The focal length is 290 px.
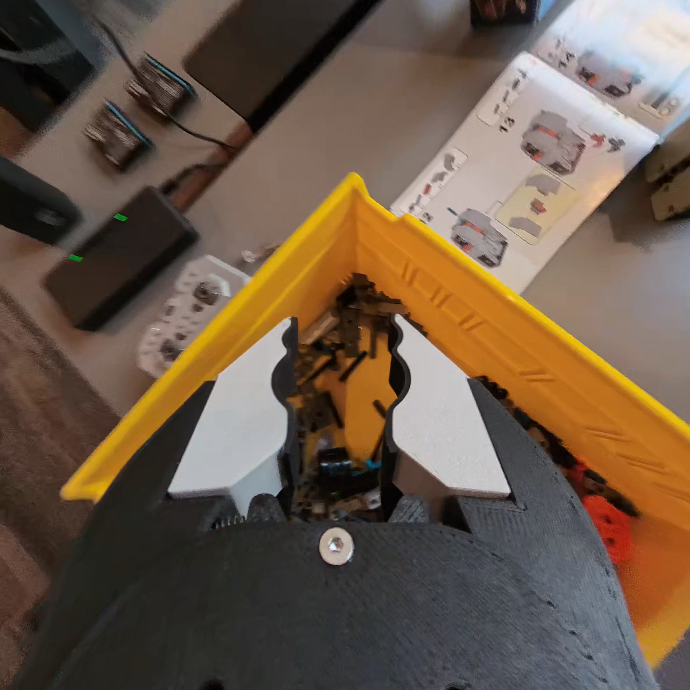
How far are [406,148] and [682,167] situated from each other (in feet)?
0.657

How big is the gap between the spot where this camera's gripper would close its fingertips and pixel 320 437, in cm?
11.6

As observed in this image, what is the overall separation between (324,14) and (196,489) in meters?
0.403

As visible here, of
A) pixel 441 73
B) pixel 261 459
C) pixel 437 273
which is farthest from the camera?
pixel 441 73

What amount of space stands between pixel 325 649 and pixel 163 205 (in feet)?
0.989

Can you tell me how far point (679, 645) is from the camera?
0.198 metres

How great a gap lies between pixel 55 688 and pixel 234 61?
0.403 m

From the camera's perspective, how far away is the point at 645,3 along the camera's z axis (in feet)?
0.791

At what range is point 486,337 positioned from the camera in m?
0.173

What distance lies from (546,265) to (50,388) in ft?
4.841

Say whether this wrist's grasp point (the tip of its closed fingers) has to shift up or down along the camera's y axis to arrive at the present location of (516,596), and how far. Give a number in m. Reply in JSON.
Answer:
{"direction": "down", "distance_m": 0.053}

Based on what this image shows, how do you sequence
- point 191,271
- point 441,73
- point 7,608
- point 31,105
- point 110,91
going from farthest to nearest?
1. point 31,105
2. point 7,608
3. point 110,91
4. point 441,73
5. point 191,271

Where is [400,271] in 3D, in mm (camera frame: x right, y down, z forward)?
(36, -47, 185)

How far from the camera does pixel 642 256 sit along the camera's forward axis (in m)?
0.225

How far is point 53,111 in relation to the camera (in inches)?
42.52

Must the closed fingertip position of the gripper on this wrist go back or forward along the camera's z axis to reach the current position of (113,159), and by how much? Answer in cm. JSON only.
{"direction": "forward", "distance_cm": 11.3}

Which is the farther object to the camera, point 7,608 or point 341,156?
point 7,608

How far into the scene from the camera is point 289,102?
0.879 feet

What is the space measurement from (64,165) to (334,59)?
27.8 centimetres

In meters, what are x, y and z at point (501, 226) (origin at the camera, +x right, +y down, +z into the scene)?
(0.127, -0.096, 0.235)

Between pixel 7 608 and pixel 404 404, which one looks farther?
pixel 7 608

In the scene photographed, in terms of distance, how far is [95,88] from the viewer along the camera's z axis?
289mm

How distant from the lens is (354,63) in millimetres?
266

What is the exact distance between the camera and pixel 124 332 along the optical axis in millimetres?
257

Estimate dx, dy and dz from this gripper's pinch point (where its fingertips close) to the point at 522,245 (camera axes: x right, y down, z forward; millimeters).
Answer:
(143, -65, 80)

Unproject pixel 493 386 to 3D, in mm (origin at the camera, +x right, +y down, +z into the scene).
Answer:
(108, 30, 211)

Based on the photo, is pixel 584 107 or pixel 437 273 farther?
pixel 584 107
